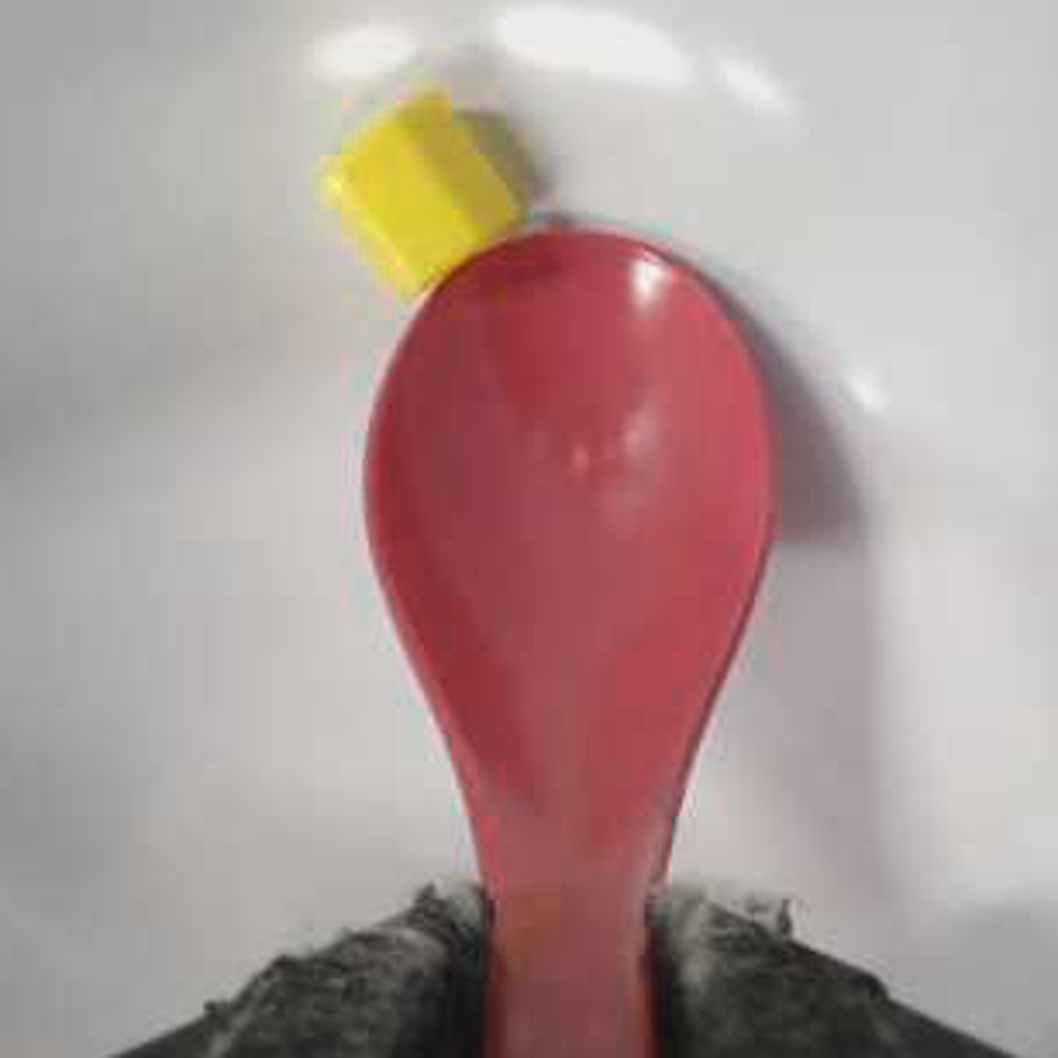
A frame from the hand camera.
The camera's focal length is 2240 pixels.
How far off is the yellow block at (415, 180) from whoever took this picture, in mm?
The yellow block at (415, 180) sits about 216 mm away.
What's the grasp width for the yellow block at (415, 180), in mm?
Something like 14 mm.
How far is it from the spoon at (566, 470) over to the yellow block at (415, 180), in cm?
Close to 4 cm.
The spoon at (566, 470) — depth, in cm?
Close to 20 cm.
